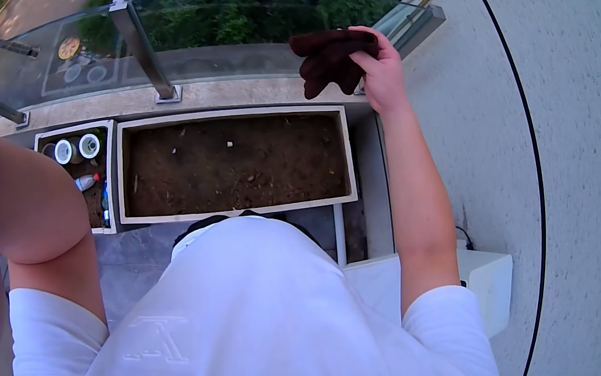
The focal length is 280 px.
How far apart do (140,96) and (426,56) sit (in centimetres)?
117.8

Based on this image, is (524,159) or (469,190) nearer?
(524,159)

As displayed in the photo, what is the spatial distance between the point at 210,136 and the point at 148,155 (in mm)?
321

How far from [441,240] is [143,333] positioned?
0.389 metres

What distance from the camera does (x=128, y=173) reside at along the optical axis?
3.702 feet

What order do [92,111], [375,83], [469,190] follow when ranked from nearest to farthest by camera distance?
[375,83] → [469,190] → [92,111]

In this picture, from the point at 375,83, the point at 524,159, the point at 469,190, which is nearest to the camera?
the point at 375,83

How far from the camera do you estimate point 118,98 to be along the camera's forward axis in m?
0.983

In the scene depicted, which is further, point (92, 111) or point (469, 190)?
point (92, 111)

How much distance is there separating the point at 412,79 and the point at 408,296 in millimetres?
892

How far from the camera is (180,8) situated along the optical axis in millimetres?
2102

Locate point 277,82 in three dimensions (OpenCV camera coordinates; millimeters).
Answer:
(-98, -452, 1146)

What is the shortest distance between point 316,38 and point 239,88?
2.628ft

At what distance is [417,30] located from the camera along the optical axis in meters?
0.732

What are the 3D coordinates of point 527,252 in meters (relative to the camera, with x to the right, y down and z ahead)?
(0.618, 0.192, 0.565)

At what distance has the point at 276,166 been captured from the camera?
50.23 inches

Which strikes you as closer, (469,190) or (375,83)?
(375,83)

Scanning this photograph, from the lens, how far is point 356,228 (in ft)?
5.404

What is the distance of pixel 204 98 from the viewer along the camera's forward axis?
3.519 ft

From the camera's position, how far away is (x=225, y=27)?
7.143ft

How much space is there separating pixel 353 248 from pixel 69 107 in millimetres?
1681

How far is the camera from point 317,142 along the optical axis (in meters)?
1.308

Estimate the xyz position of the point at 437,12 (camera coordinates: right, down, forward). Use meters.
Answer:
(0.415, -0.506, 0.642)
